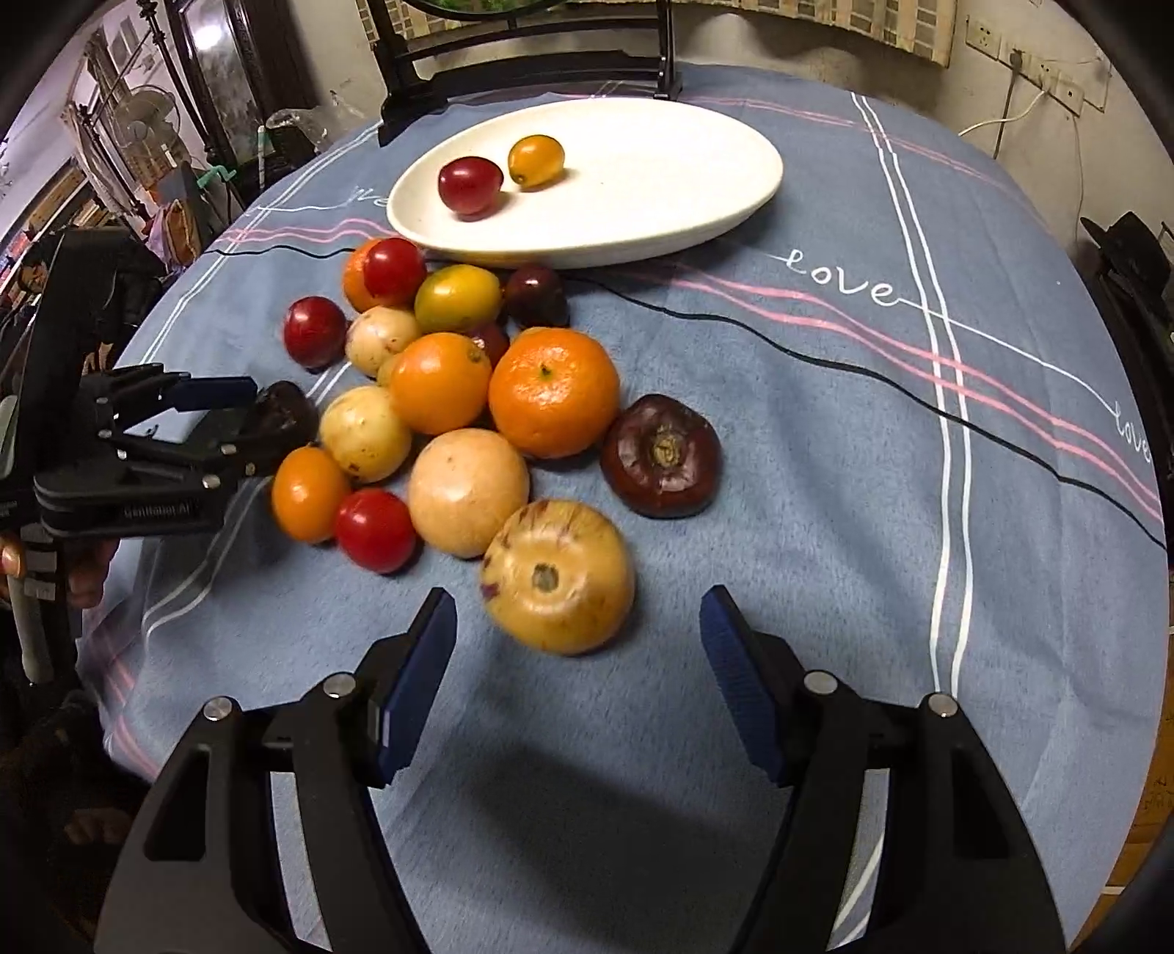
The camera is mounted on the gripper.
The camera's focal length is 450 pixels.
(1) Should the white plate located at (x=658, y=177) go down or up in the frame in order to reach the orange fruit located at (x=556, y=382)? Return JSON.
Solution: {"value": "down"}
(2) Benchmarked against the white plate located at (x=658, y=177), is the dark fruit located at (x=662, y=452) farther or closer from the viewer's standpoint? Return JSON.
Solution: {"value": "closer"}
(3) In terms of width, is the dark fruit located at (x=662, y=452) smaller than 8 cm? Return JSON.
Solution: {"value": true}
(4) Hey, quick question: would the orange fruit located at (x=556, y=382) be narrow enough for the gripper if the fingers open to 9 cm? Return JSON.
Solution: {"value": true}
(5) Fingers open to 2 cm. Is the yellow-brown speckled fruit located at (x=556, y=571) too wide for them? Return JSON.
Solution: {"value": true}
